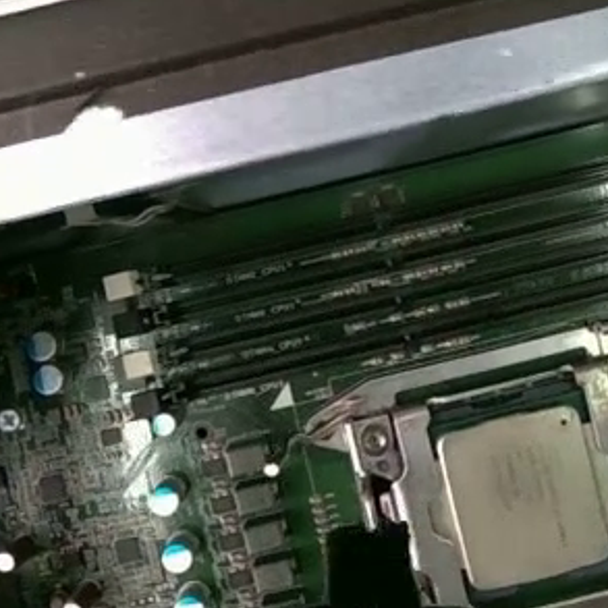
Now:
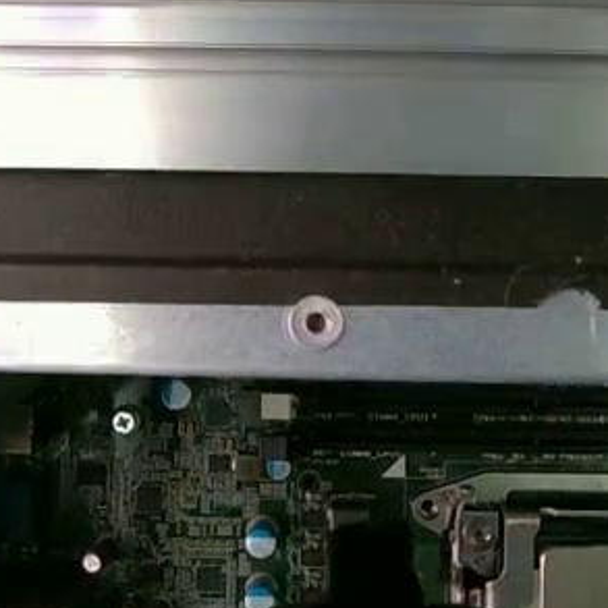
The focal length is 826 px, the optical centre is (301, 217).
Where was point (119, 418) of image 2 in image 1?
[4, 417]
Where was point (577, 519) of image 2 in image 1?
[466, 402]
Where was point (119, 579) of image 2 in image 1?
[43, 573]
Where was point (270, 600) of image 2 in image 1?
[188, 555]
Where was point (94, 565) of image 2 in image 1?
[8, 563]
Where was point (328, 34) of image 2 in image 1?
out of view
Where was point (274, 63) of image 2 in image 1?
hidden
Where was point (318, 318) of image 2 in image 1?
out of view
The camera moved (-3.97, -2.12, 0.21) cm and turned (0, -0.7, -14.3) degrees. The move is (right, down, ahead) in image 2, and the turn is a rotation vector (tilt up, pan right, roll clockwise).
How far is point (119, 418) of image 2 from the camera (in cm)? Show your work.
In image 1: (4, 417)
Lens distortion: small
With the camera's turn undone = (4, 417) rotated by (0, 0.7, 14.3) degrees = (-25, 338)
Parallax in x = -25 - 119 = -144 px
Pixels from centre = -25 - 301 = -326 px
Depth = (focal length * move right - pixels from centre * move ahead) / parallax = (826 * (-3.97) - (-326) * 0.21) / (-144) = (-3279.22 - (-68.46)) / (-144) = -3210.76 / (-144) = 22.3 cm
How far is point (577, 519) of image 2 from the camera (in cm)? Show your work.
In image 1: (466, 402)
Lens distortion: small
With the camera's turn undone = (466, 402) rotated by (0, 0.7, 14.3) degrees = (425, 439)
Parallax in x = 425 - 577 = -152 px
Pixels from centre = 425 - 301 = 124 px
Depth = (focal length * move right - pixels from centre * move ahead) / parallax = (826 * (-3.97) - 124 * 0.21) / (-152) = (-3279.22 - 26.04) / (-152) = -3305.26 / (-152) = 21.7 cm
